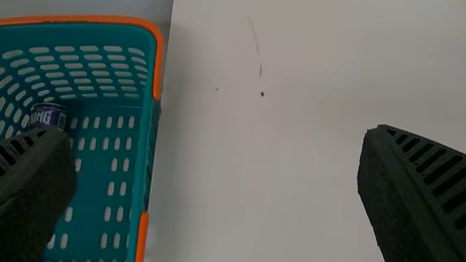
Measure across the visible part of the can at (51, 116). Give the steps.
True size ≈ 4.9 cm
Edges: (31, 115), (66, 117)
Size in pixels = √((66 − 31)² + (117 − 115)²) = 35 px
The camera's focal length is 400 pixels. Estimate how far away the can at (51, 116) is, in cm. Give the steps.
Depth = focal length × true size ÷ size in pixels = 400 × 4.9 ÷ 35 = 56.0 cm
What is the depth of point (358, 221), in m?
0.430
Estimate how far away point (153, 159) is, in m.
0.461
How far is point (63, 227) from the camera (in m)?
0.558
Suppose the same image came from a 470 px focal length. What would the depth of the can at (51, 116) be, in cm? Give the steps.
Depth = focal length × true size ÷ size in pixels = 470 × 4.9 ÷ 35 = 65.8 cm
